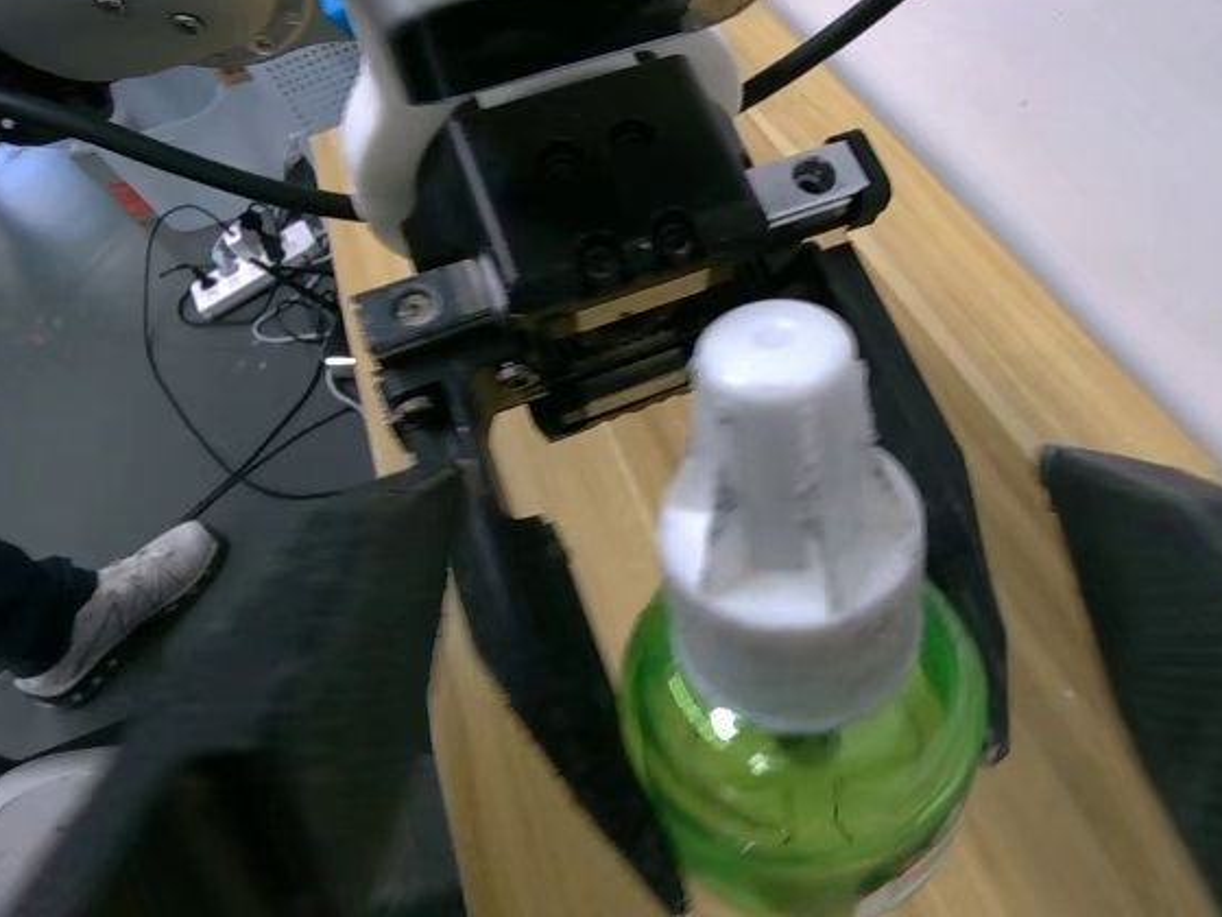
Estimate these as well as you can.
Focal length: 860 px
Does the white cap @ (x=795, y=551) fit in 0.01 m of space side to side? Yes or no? No
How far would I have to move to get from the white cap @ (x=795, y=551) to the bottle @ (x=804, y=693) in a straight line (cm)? Roughly 1.8 cm in a straight line.
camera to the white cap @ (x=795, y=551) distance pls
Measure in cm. Estimated at 7.8 cm.
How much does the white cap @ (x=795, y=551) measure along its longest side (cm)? 4.6 cm or so.
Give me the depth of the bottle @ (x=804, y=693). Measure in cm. Looks like 8.6 cm.
